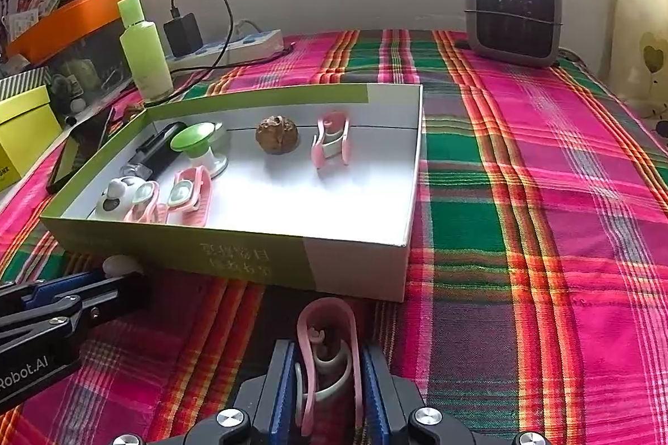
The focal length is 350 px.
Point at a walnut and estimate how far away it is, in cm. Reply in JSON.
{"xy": [277, 132], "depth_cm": 21.4}
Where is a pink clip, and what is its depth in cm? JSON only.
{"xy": [331, 142], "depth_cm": 20.7}
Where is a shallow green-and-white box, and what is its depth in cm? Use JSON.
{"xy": [265, 200], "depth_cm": 20.0}
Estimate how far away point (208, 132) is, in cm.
20.9
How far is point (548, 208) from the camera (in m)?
0.165
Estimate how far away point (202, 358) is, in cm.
14.2
